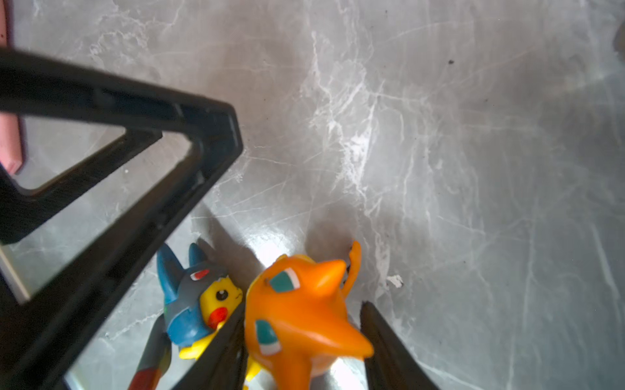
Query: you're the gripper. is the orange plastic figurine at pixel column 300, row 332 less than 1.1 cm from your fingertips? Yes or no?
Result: no
